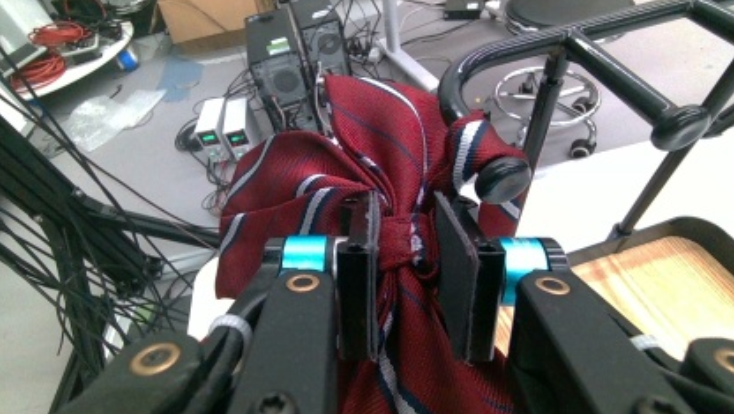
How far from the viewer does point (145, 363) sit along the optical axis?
0.06 m

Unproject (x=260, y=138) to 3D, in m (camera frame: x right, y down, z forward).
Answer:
(-0.416, -0.268, 1.496)

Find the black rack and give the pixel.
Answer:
(621, 81)

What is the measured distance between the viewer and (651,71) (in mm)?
1520

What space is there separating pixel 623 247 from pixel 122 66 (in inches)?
101.15

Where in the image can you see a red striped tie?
[348,171]

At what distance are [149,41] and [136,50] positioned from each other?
0.381ft

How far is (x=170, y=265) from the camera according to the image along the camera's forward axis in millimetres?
1126

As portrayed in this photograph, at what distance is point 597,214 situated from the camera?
30.4 cm

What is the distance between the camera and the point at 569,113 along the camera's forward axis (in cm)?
131.1

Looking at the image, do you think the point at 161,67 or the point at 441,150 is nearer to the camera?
the point at 441,150

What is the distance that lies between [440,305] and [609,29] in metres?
0.11

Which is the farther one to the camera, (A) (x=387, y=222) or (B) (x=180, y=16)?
(B) (x=180, y=16)

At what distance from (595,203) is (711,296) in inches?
3.97

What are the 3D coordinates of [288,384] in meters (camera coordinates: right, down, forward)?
(-0.010, 0.023, 0.049)

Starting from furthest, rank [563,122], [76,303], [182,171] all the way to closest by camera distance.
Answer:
1. [182,171]
2. [563,122]
3. [76,303]

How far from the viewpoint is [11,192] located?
0.79 meters

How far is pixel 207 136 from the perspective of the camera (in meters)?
1.37

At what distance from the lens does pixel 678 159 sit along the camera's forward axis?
0.20m
